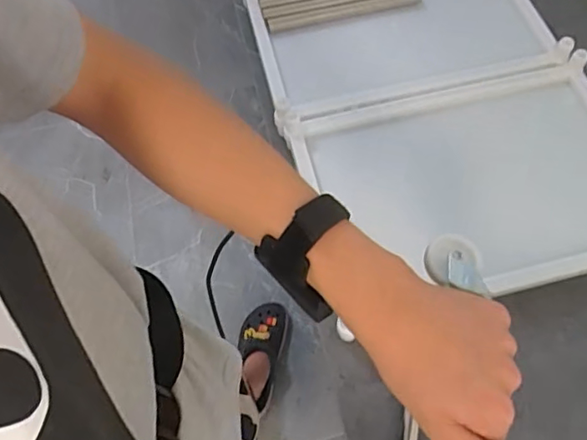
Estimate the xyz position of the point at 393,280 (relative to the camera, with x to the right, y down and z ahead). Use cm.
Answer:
(6.3, 3.6, 35.1)

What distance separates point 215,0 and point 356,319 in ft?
5.327

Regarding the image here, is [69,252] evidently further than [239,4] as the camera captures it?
No

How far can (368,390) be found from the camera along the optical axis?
0.645m

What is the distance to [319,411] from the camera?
4.367ft

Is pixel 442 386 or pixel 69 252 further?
pixel 442 386

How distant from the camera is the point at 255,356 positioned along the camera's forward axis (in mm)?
1290

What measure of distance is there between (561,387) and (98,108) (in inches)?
22.65

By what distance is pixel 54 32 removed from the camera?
296 millimetres

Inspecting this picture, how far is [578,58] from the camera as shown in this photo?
0.767m

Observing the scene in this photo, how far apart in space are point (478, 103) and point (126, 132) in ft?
1.853

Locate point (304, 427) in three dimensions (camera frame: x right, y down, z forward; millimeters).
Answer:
(26, 464, 1323)

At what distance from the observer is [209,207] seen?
36.9 cm

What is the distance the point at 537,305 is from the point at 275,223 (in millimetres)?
455

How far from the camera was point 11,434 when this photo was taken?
9.13 inches

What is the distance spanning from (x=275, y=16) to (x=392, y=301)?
2.036ft

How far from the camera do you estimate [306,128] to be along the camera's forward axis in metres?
0.751

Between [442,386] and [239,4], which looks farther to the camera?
[239,4]

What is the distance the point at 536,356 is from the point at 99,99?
0.555 metres

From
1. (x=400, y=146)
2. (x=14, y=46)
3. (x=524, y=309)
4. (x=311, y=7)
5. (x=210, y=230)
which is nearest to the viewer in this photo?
(x=14, y=46)

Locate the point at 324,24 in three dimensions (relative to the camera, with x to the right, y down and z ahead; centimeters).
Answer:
(4.9, -30.7, 83.8)

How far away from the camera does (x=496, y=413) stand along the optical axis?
33.2 centimetres

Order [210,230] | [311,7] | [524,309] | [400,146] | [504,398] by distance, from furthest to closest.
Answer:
[210,230] → [311,7] → [400,146] → [524,309] → [504,398]
